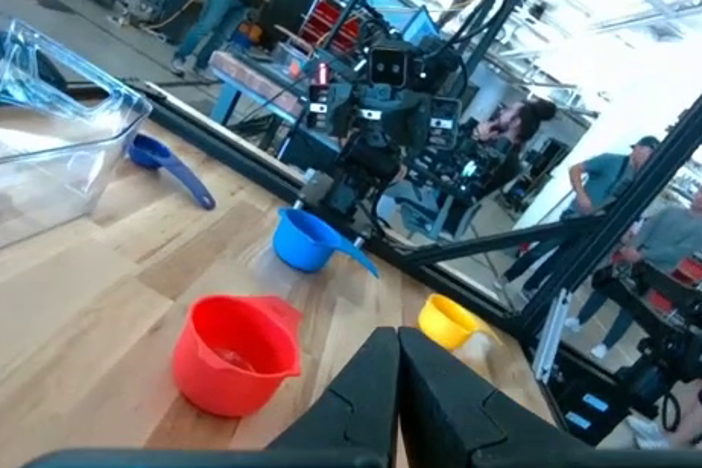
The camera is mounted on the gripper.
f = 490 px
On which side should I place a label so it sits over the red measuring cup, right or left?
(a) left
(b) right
(a) left
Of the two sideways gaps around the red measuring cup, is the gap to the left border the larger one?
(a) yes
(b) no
(b) no
